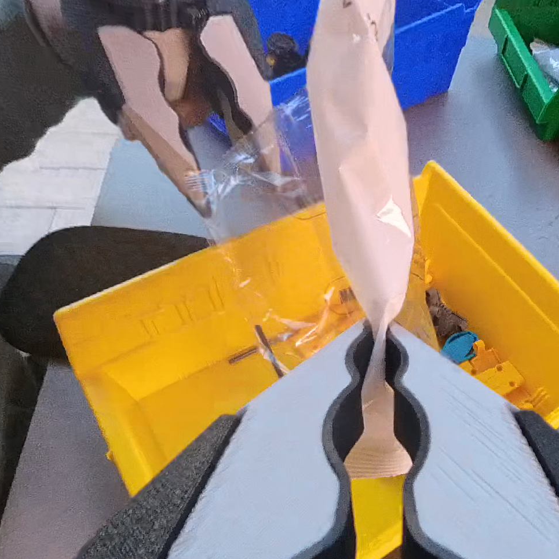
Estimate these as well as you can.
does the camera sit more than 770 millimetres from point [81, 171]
yes
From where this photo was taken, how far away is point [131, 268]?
436 millimetres
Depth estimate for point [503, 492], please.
66 millimetres
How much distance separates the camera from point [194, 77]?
334 millimetres
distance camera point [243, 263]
344 millimetres
